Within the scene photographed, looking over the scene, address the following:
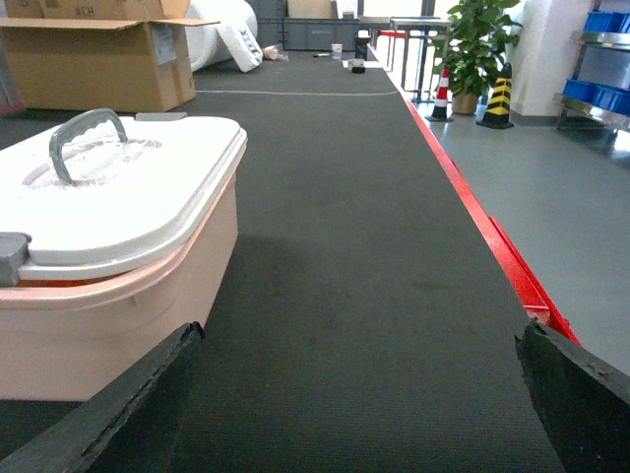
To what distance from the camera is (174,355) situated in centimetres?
8.8

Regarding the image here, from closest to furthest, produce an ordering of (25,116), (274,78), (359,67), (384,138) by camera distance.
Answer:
(384,138) → (25,116) → (274,78) → (359,67)

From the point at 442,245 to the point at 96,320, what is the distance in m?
0.448

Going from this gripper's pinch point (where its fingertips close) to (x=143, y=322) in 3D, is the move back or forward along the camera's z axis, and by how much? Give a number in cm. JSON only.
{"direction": "forward", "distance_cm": 17.7}

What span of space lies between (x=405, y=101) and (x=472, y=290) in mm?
1085

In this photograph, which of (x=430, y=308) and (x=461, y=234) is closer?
(x=430, y=308)

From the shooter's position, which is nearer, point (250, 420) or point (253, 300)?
point (250, 420)

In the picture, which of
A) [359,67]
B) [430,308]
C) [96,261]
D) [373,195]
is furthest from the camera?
[359,67]

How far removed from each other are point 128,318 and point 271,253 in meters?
0.284

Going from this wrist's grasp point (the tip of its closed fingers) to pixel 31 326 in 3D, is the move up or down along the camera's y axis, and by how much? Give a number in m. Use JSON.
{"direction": "down", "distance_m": 0.032}

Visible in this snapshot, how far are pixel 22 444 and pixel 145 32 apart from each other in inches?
44.07

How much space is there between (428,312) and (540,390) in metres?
0.358

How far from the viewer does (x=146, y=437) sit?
3.11 inches

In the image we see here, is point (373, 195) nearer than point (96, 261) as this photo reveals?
No

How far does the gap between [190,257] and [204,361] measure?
11.2cm

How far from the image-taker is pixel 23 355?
11.09 inches

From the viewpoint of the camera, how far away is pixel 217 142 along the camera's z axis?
43.0 centimetres

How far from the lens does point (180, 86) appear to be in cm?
130.6

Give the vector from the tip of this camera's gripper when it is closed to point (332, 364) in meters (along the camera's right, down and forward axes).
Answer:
(0.001, 0.091, 0.274)

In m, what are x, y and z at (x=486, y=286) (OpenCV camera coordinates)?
(0.202, 0.051, 0.482)

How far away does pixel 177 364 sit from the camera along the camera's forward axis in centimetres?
8.9

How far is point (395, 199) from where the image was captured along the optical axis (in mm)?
706

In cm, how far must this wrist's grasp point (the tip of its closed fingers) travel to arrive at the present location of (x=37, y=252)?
23.1

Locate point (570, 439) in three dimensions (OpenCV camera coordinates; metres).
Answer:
(0.052, 0.040, 0.081)

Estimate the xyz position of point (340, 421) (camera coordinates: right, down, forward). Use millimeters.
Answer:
(15, 148, 329)

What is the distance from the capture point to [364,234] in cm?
59.5

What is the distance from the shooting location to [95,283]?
0.240 metres
